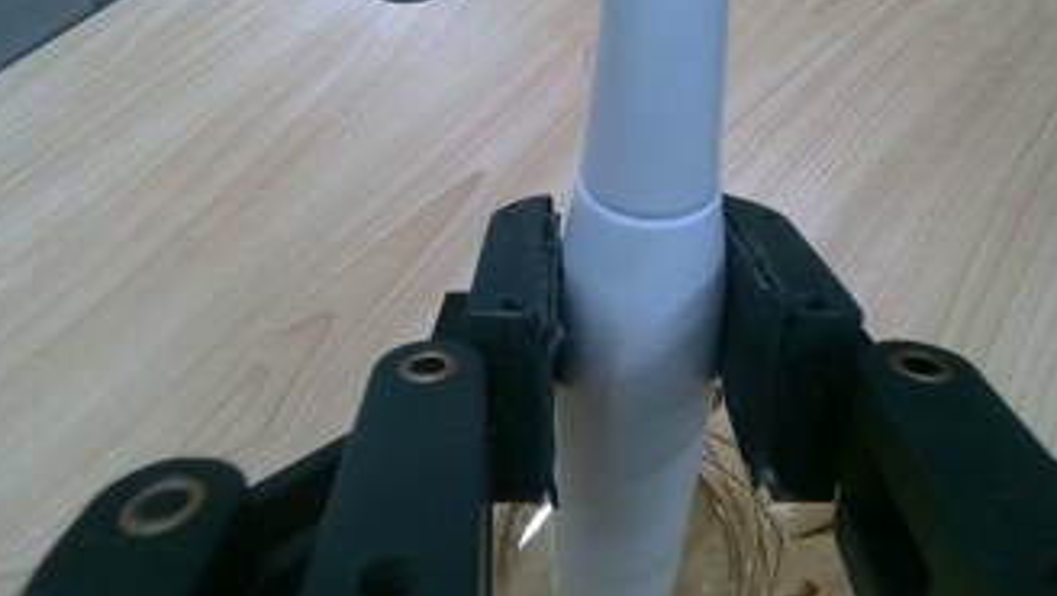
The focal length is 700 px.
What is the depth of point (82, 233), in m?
0.246
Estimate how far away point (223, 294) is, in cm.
23.3
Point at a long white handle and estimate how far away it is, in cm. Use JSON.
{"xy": [642, 233], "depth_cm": 8.4}
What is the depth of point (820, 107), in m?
0.269
